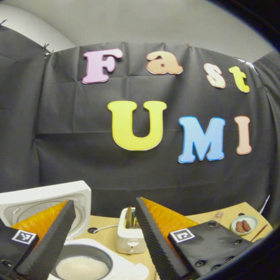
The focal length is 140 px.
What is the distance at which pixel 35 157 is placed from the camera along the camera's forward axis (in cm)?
73.1

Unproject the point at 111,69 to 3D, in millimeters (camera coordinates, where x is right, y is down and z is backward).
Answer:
(-164, -555, -821)

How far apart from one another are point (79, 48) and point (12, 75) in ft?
1.932

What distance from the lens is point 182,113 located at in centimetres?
85.0

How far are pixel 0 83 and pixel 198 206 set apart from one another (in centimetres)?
164.7

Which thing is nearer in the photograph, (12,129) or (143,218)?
(143,218)

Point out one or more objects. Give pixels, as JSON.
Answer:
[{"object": "pot", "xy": [82, 268]}]

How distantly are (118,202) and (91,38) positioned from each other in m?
2.781

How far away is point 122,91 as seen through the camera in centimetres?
83.3

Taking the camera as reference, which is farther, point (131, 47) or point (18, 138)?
point (131, 47)

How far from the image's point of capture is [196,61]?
2.762 ft

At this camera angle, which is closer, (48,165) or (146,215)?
(146,215)

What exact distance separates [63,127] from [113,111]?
354 millimetres

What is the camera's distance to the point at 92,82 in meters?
0.816

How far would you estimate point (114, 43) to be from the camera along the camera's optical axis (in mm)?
820

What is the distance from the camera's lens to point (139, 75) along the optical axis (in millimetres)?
831

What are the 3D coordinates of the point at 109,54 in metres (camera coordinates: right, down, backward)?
(-0.177, -0.726, -0.815)

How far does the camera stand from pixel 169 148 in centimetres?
84.5
